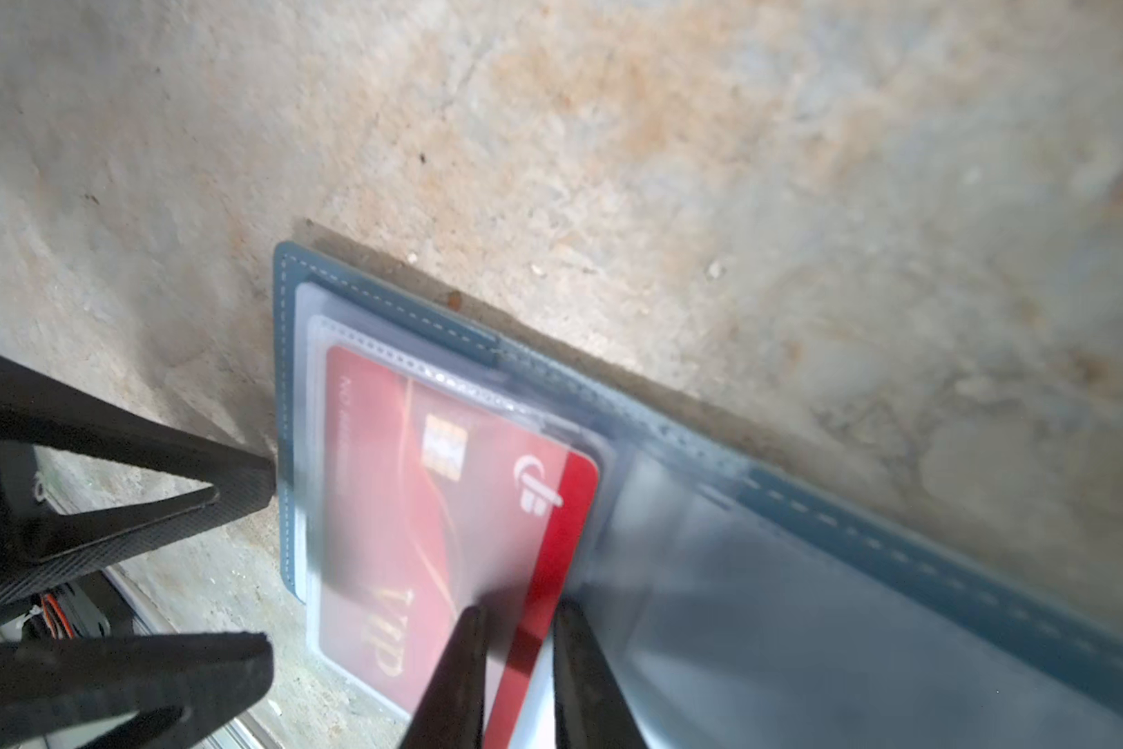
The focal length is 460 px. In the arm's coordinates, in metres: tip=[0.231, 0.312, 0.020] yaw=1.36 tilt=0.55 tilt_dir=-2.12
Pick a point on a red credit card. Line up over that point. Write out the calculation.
Red credit card: pixel (456, 497)
Going straight down, the gripper lands at: (508, 634)
Gap right in the image ≈ -0.009 m
Gap up in the image ≈ 0.029 m
Image right, in the arm's axes = (cos(yaw), sin(yaw)) = (cos(1.36), sin(1.36)) = (0.209, 0.978)
Image up, in the arm's axes = (-sin(yaw), cos(yaw)) = (-0.978, 0.209)
Move = gap right × image right + gap up × image up = -0.009 × (0.209, 0.978) + 0.029 × (-0.978, 0.209) = (-0.030, -0.003) m
New position = tip + move = (0.231, 0.312) + (-0.030, -0.003) = (0.201, 0.309) m
Distance to move = √((-0.030)² + (-0.003)²) = 0.030 m
Lined up before moving (within 0.02 m)? 0.030 ≥ 0.02, so no
